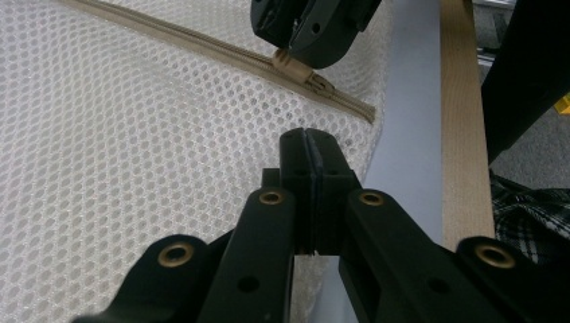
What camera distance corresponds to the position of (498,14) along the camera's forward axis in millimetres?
1050

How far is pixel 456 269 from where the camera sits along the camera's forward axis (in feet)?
0.144

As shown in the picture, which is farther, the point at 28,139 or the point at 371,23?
the point at 371,23

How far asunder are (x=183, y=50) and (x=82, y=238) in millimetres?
85

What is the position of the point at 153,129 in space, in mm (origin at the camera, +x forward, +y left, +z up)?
(110, 49, 12)

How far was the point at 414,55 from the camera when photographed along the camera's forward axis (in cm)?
15.3

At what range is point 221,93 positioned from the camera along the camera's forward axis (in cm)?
12.0

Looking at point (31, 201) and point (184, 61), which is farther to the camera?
point (184, 61)

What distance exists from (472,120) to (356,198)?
0.134m

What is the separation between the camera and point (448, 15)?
195 mm

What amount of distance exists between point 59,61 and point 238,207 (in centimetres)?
10.1

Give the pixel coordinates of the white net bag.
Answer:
(128, 147)

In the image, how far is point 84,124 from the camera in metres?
0.110

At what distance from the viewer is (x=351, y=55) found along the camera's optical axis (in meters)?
0.140

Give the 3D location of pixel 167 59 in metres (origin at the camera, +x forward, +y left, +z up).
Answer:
(0.126, 0.051, 0.044)

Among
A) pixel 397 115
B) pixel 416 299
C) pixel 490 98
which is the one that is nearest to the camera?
pixel 416 299

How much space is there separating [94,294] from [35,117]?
7.3cm

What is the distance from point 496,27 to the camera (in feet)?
3.281
